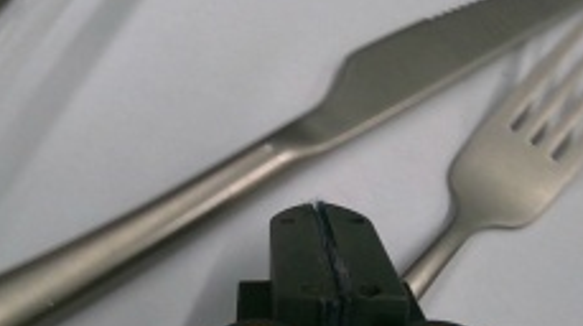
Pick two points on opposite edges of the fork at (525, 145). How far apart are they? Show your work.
True size ≈ 2.4 cm
Edges: (492, 115), (567, 184)
Size in the image = √((567 - 492)² + (184 - 115)²) = 102 px
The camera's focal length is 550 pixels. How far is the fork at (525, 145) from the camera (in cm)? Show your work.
Depth = focal length · true size / size in the image = 550 · 2.4 / 102 = 12.9 cm
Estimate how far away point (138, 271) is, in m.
0.11
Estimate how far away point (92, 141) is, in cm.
12.8
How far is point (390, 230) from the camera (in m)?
0.12
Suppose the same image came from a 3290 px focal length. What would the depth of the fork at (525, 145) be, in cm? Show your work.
Depth = focal length · true size / size in the image = 3290 · 2.4 / 102 = 77.4 cm
